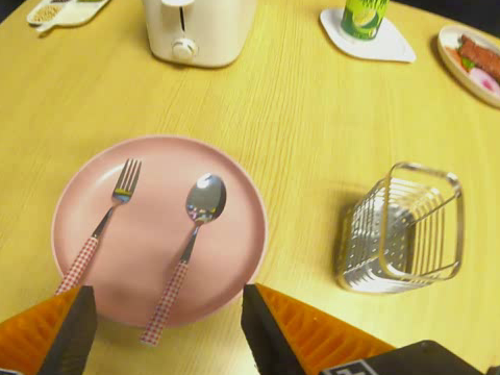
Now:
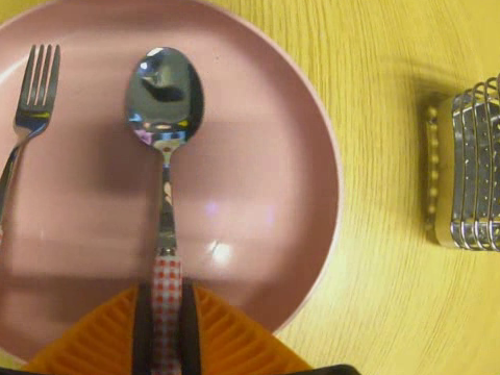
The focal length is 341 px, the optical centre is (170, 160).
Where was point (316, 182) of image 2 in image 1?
[258, 242]
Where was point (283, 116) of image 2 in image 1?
[248, 209]
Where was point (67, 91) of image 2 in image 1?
[142, 184]
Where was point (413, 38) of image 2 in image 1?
[351, 165]
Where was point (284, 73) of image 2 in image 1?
[251, 187]
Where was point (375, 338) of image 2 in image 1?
hidden
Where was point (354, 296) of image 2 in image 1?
hidden
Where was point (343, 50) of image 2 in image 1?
[296, 175]
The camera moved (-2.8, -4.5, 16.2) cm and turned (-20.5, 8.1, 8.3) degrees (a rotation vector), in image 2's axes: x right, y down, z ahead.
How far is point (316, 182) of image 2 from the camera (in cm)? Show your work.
Match in image 1: (258, 242)
Lens distortion: too large to triangulate
Depth ~ 14.6 cm
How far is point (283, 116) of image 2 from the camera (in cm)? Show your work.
Match in image 1: (248, 209)
Lens distortion: too large to triangulate
Depth ~ 15.9 cm
